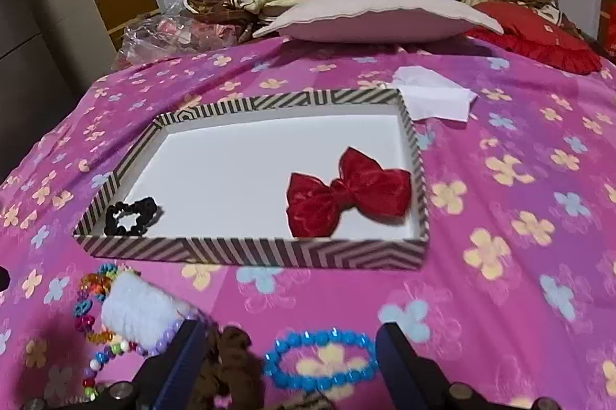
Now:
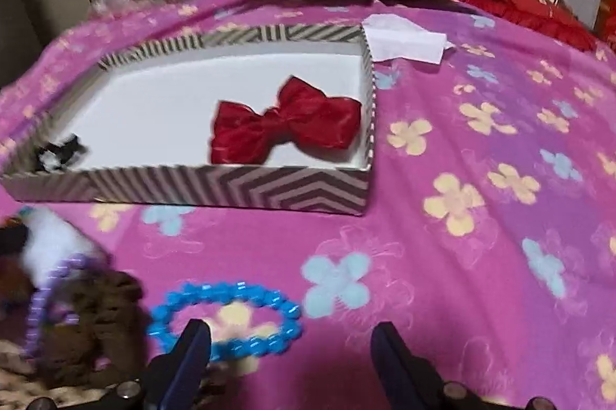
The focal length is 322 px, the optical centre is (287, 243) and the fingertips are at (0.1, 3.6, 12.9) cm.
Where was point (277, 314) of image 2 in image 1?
[364, 350]
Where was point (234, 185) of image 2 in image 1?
[321, 253]
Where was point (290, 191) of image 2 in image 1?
[366, 256]
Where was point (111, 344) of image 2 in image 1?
[232, 385]
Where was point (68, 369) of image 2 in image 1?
[194, 408]
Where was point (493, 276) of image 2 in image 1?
[517, 309]
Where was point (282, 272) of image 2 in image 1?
[364, 318]
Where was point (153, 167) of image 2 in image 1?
[252, 240]
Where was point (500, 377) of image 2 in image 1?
[525, 383]
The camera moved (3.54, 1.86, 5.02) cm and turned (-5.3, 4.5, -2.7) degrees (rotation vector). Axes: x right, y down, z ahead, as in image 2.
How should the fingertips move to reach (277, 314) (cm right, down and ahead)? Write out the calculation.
Match in image 1: (364, 350)
Lens distortion: too large to triangulate
Estimated depth: about 15.4 cm
Right of the camera = (x - centre x) * depth / focal length = (277 - 287) * 15.4 / 322 = -0.5 cm
Down from the camera = (y - centre y) * depth / focal length = (314 - 243) * 15.4 / 322 = 3.4 cm
Offset = (right, down, depth) - fingertips = (-0.5, 3.4, 15.4) - (0.1, 3.6, 12.9) = (-0.6, -0.2, 2.5) cm
Between the fingers? no
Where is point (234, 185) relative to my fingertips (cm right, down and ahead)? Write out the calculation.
Match in image 1: (321, 253)
Lens distortion: small
Corrected for the turn = (321, 253) rotated by (5.3, -4.5, 2.7) degrees = (296, 224)
Parallax in x = 296 - 234 = 62 px
Pixels from centre = 296 - 287 = 9 px
Depth = (focal length * move right - pixels from centre * move ahead) / parallax = (322 * 3.54 - 9 * 5.02) / 62 = (1139.88 - 45.18) / 62 = 1094.7 / 62 = 17.7 cm
Right of the camera = (x - centre x) * depth / focal length = (234 - 287) * 17.7 / 322 = -2.9 cm
Down from the camera = (y - centre y) * depth / focal length = (185 - 243) * 17.7 / 322 = -3.2 cm
Offset = (right, down, depth) - fingertips = (-2.9, -3.2, 17.7) - (0.1, 3.6, 12.9) = (-3.0, -6.8, 4.8) cm
Between the fingers? no
